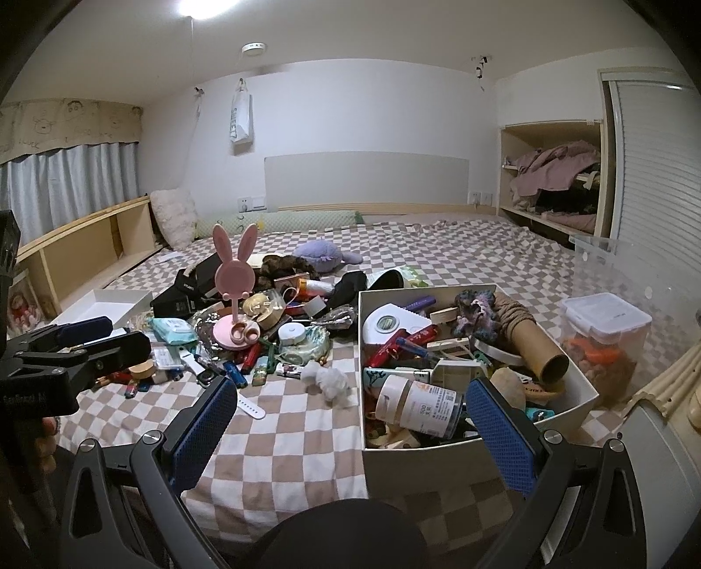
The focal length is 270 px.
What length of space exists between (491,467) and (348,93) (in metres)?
1.583

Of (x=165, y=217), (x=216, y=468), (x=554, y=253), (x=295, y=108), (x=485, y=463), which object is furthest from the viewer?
(x=295, y=108)

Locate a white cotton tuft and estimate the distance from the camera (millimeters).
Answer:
[330,380], 370 millimeters

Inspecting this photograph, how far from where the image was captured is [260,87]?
1.061 m

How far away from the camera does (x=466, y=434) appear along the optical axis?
223mm

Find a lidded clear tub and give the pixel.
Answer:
(607, 324)

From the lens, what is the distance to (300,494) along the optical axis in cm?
24.8

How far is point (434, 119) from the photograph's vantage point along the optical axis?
47.86 inches

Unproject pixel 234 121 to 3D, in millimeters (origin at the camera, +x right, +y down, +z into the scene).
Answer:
(-610, -921, 1066)

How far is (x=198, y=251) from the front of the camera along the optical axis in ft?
3.629

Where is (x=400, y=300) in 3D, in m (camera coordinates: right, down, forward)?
(0.082, 0.000, 0.463)

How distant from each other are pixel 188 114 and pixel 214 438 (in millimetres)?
1745

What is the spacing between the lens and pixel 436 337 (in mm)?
353

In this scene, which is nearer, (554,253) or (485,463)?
(485,463)

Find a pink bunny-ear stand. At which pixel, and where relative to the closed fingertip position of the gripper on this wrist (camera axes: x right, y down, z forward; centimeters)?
(235, 274), offset (-20.9, -8.4, 31.6)

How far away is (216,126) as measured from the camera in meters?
1.133

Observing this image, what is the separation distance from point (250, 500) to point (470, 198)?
1.700m

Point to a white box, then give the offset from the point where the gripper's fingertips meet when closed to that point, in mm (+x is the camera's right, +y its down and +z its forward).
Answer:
(438,459), offset (73, 101, 68)

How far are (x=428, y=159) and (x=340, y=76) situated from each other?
0.688 meters

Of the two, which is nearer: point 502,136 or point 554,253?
point 554,253

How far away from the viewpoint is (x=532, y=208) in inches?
47.00
